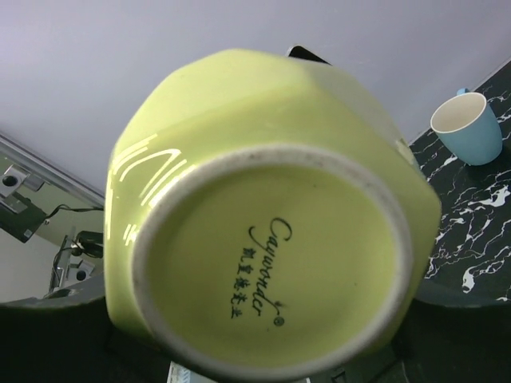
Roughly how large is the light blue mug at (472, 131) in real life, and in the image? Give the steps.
Real size ≈ 11.9 cm
Edge pixels: (448, 100), (493, 158)
Size in pixels = √((493 − 448)² + (158 − 100)²) = 73 px
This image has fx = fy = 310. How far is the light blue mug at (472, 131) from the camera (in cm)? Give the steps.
Depth = focal length × real size / size in pixels = 310 × 11.9 / 73 = 50.5 cm
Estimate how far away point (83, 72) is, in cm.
61.0
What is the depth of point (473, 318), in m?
0.033
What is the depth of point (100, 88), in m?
0.629
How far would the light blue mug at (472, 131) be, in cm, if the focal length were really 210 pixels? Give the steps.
Depth = focal length × real size / size in pixels = 210 × 11.9 / 73 = 34.2 cm
